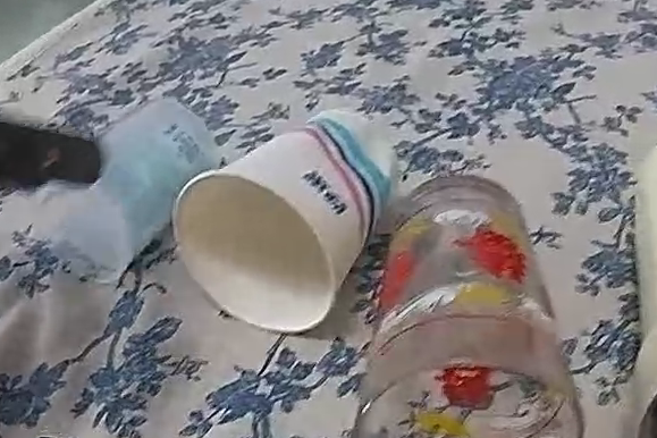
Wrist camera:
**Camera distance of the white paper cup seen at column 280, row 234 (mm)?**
256 mm

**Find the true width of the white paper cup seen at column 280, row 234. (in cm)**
6.5 cm

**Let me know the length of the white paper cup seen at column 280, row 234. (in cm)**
9.5 cm

